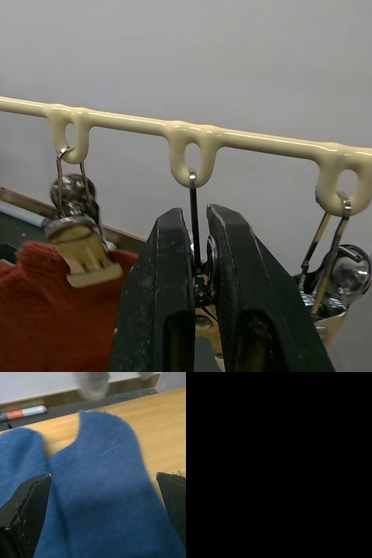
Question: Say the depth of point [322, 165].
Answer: 4.1 inches

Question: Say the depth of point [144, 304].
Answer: 2.5 inches

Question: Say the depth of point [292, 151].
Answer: 4.1 inches

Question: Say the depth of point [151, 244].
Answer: 3.1 inches

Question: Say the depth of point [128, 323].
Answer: 2.4 inches

